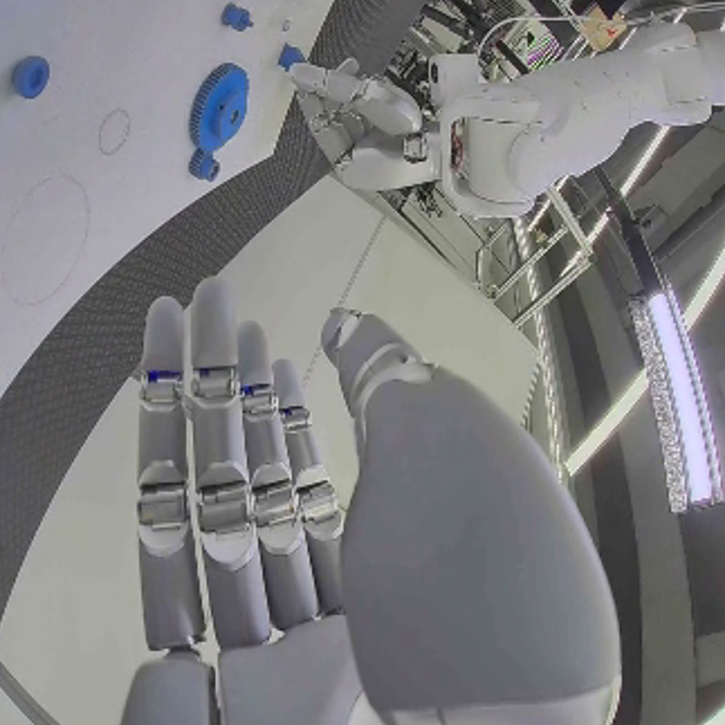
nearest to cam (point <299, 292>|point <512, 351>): point <299, 292>
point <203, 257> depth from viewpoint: 0.33 meters
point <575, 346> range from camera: 2.36 meters
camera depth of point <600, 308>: 2.20 meters
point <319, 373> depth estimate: 1.03 meters
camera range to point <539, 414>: 2.27 meters
